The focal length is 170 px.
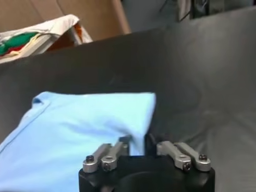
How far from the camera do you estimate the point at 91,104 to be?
1.053ft

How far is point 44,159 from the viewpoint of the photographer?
26.8 centimetres

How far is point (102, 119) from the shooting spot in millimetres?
282

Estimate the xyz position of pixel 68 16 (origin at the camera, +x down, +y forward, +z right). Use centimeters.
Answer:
(-56.8, 123.0, -42.5)

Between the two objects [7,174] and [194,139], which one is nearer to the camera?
[194,139]

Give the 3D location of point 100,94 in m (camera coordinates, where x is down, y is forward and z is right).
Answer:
(-0.003, 0.360, -0.058)

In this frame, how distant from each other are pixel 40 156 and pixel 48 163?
22 mm

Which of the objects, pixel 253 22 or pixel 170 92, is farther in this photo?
pixel 253 22

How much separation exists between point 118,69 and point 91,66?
0.100 metres

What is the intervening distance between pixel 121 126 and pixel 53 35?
96.0cm

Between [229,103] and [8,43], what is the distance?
1043 millimetres

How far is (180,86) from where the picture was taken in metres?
0.310

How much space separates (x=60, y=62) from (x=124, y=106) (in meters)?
0.392

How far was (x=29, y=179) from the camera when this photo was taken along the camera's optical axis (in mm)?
251

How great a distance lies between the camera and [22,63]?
713 millimetres

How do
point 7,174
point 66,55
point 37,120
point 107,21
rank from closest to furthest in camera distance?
point 7,174 < point 37,120 < point 66,55 < point 107,21

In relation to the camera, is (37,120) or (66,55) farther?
(66,55)

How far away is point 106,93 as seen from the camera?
0.363 metres

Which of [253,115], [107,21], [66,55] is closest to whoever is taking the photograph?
[253,115]

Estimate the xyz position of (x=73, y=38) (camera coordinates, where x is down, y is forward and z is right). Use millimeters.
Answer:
(-413, 1247, -396)

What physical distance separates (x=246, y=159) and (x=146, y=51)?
0.339 m

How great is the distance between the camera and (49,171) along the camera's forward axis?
0.257 m

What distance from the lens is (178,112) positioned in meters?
0.268
